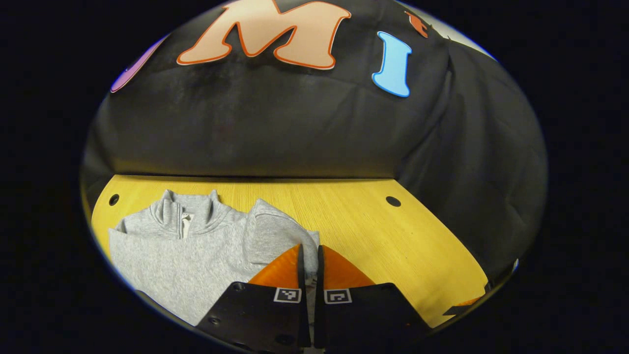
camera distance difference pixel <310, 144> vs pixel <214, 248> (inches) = 6
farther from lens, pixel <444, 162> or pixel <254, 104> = pixel <444, 162>
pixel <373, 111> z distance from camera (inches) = 14
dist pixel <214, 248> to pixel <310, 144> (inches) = 12
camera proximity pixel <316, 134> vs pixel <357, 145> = pixel <316, 134>
